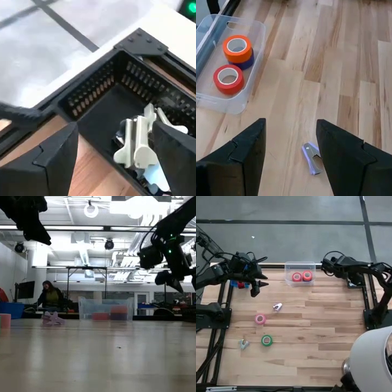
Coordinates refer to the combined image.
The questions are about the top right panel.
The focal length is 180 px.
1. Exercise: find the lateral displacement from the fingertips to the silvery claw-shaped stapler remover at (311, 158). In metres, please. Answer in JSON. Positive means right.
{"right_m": 0.050}
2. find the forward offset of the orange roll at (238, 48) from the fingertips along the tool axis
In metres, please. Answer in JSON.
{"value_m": 0.315}
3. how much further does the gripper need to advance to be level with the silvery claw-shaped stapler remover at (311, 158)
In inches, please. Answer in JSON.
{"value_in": 6.3}
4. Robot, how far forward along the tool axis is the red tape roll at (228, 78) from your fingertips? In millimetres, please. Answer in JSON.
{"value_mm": 289}
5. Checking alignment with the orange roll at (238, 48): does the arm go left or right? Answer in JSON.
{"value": "left"}
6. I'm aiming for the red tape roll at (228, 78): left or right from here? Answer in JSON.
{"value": "left"}
